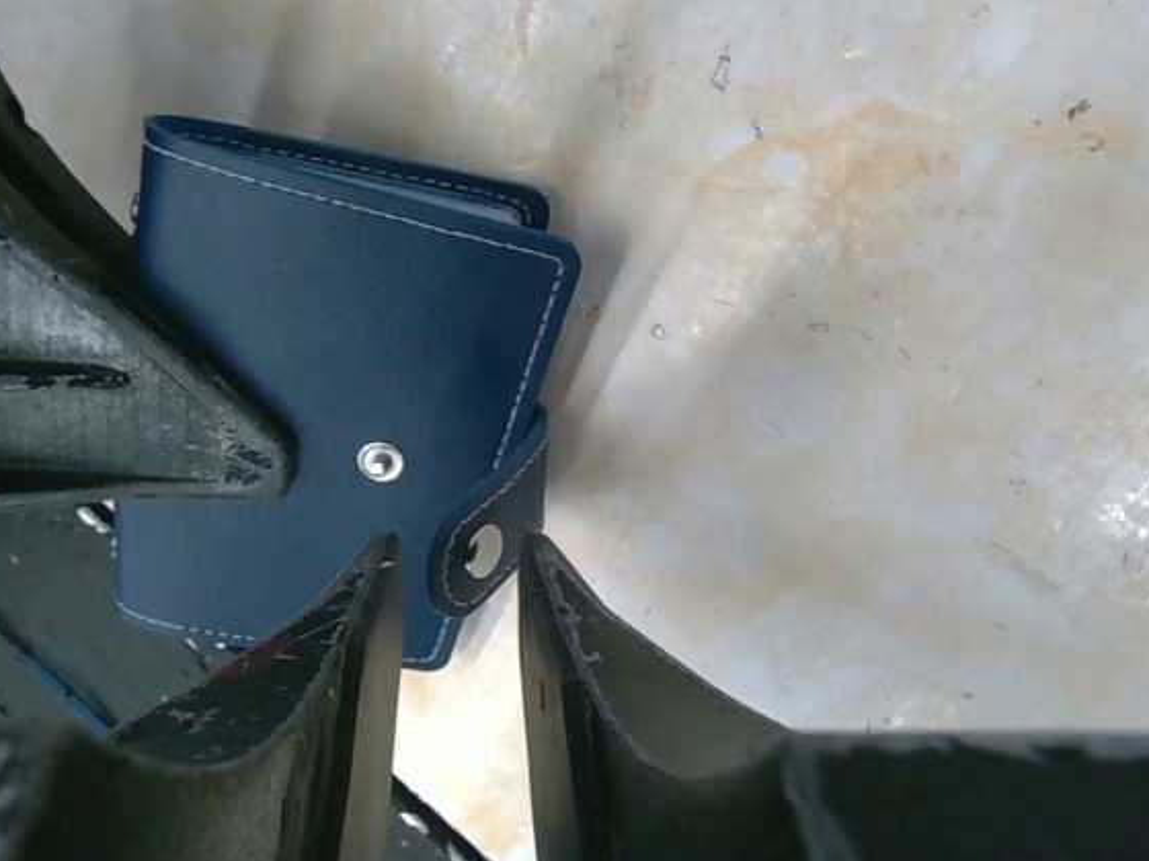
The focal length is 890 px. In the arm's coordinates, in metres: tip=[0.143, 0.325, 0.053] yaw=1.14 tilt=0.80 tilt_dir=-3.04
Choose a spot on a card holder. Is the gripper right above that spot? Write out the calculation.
Card holder: at (366, 273)
Going straight down, the gripper lands at: (475, 541)
Error right in the picture ≈ -0.022 m
Error up in the picture ≈ 0.045 m
Picture right, in the arm's axes = (cos(yaw), sin(yaw)) = (cos(1.14), sin(1.14)) = (0.418, 0.909)
Picture up, in the arm's axes = (-sin(yaw), cos(yaw)) = (-0.909, 0.418)
Move = error right · picture right + error up · picture up = -0.022 · (0.418, 0.909) + 0.045 · (-0.909, 0.418) = (-0.050, -0.001) m
New position = tip + move = (0.143, 0.325) + (-0.050, -0.001) = (0.093, 0.324) m
Length of the move = √((-0.050)² + (-0.001)²) = 0.050 m
Lined up (within 0.02 m)? 0.050 ≥ 0.02, so no
